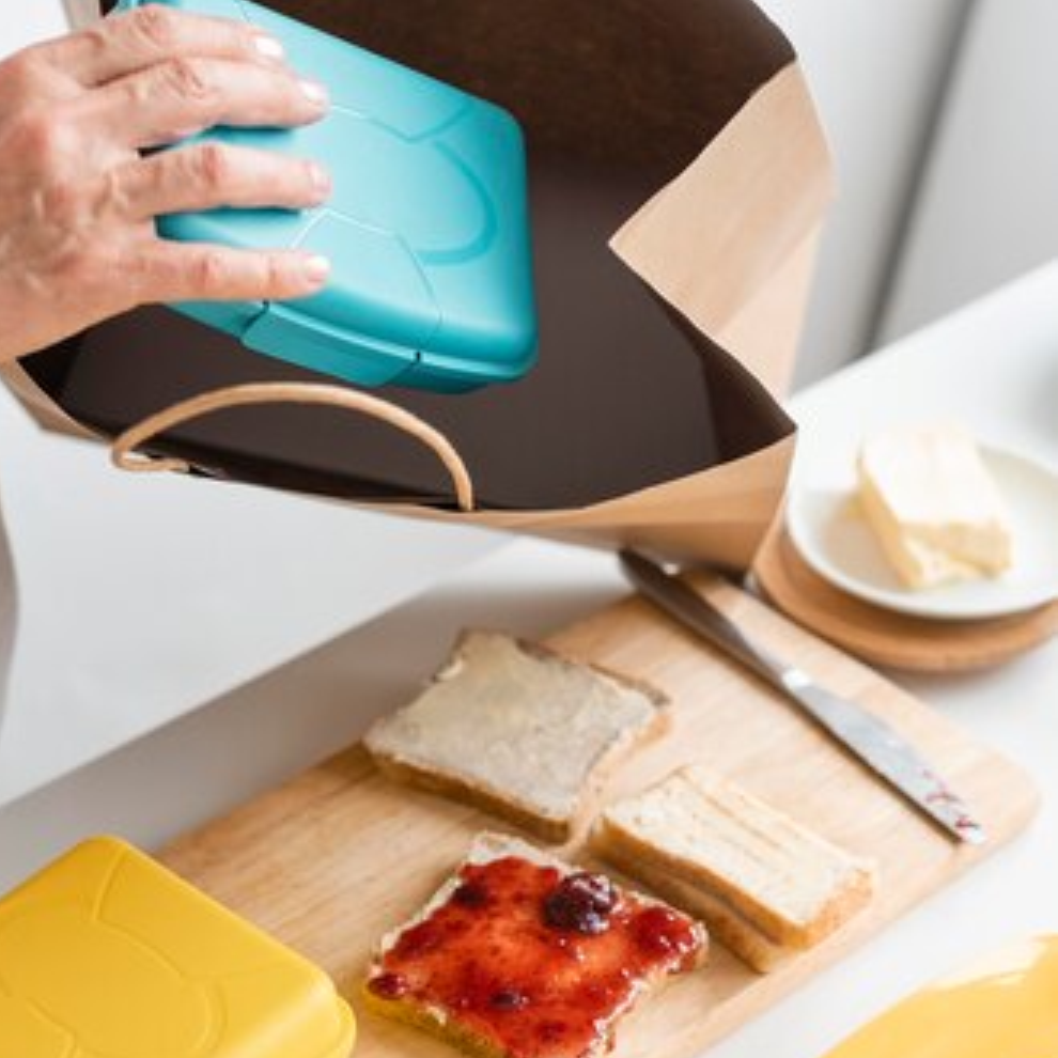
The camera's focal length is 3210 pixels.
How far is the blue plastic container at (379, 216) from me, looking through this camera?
1.14 meters

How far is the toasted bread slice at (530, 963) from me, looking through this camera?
1.11 meters

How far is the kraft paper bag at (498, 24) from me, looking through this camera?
1.25 meters

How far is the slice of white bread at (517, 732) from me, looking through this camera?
1.23 meters

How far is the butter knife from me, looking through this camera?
1.25 meters

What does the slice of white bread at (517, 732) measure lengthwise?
0.11 meters

